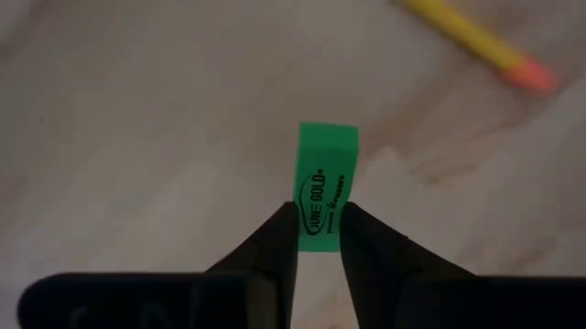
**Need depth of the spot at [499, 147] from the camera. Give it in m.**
It's roughly 0.154 m from the lens.

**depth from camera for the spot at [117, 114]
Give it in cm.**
Roughly 11.8 cm from the viewpoint.

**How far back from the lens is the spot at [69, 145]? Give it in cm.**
Maybe 11.9 cm.

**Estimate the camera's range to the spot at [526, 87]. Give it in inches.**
Roughly 5.6 in from the viewpoint.

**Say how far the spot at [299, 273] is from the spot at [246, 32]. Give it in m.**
Roughly 0.123 m.

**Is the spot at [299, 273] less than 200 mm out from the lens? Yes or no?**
Yes

